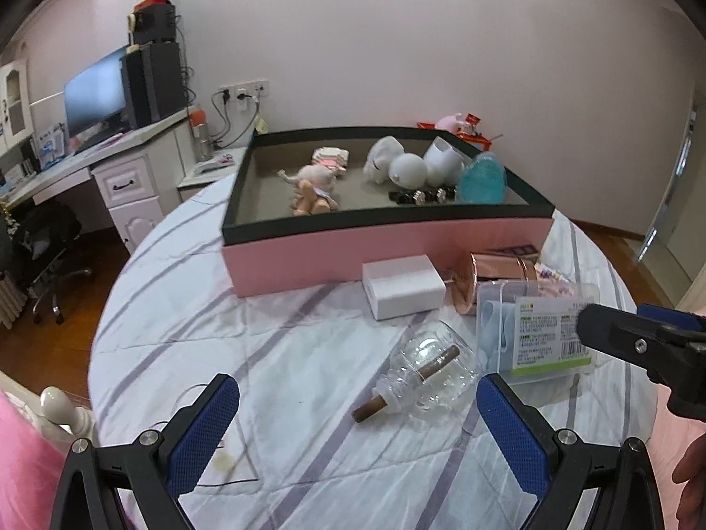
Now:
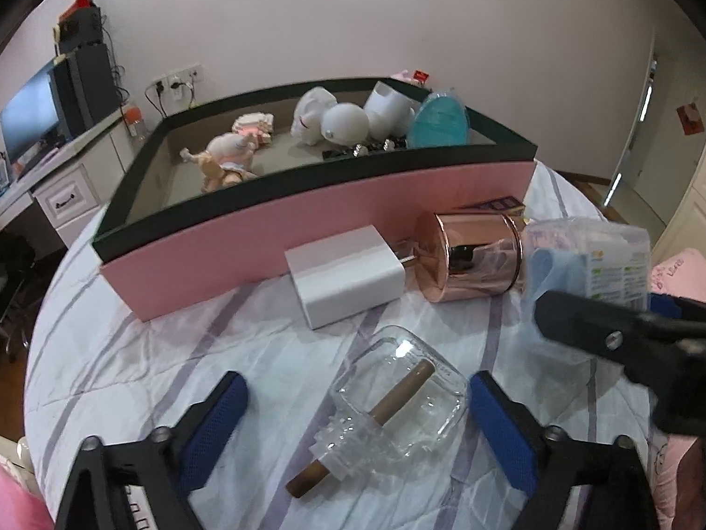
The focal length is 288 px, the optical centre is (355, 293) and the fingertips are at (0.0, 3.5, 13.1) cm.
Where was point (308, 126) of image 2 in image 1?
[378, 168]
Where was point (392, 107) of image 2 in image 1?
[447, 161]
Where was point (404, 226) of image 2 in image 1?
[448, 258]
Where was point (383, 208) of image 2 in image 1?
[434, 244]
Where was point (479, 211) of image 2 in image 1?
[503, 254]
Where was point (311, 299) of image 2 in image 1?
[381, 298]
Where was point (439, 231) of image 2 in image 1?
[472, 265]
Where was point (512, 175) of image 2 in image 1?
[533, 228]
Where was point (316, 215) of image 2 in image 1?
[389, 242]
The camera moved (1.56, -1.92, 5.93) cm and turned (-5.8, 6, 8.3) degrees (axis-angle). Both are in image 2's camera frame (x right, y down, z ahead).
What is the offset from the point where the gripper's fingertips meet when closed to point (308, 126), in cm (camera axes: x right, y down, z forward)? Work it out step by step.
Same point in image 1: (378, 168)
Lens distortion: too large to triangulate
Estimated depth ≈ 22.6 cm
Right of the camera ≈ -4.2 cm
Down from the camera ≈ -15.0 cm
Offset = (right, down, depth) - fingertips = (-4.2, -15.0, 22.6) - (0.0, 3.5, 13.1) = (-4.2, -18.5, 9.5) cm
Would the fingertips close on that exact spot? no
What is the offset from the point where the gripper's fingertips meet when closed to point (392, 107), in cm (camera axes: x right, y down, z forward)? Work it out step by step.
Same point in image 1: (447, 161)
Lens distortion: too large to triangulate
Estimated depth ≈ 22.4 cm
Right of the camera ≈ 3.4 cm
Down from the camera ≈ -17.1 cm
Offset = (right, down, depth) - fingertips = (3.4, -17.1, 22.4) - (0.0, 3.5, 13.1) = (3.4, -20.6, 9.3) cm
Would the fingertips close on that exact spot? no
